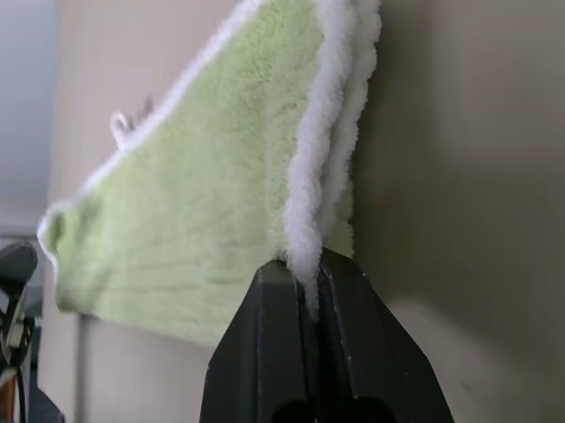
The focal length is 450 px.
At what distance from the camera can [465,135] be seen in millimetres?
90

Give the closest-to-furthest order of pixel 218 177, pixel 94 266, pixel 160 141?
pixel 218 177, pixel 160 141, pixel 94 266

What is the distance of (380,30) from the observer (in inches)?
3.93

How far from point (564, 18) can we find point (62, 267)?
42.1 centimetres

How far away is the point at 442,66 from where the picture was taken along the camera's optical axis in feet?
0.307

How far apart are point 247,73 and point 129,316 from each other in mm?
184

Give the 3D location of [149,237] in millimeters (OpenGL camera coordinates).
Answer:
(-68, -13, -221)

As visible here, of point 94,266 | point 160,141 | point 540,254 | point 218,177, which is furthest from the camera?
point 94,266

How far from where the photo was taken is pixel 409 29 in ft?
0.322

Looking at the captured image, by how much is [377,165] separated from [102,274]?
0.257 metres

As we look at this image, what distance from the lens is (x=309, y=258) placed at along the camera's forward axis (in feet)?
0.276

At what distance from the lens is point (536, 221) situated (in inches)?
3.14

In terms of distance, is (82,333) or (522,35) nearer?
(522,35)

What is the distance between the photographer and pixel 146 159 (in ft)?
0.745

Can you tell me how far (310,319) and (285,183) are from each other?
0.037 meters

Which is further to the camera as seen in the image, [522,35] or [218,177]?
[218,177]

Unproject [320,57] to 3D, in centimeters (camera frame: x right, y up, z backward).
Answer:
(0.8, 3.3, -9.7)

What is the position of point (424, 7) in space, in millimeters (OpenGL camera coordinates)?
(30, 43, -97)

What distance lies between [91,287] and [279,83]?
0.282 m

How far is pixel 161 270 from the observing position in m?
0.206

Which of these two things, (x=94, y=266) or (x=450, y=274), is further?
(x=94, y=266)

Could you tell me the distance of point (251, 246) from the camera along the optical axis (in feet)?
0.402

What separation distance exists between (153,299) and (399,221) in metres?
0.154
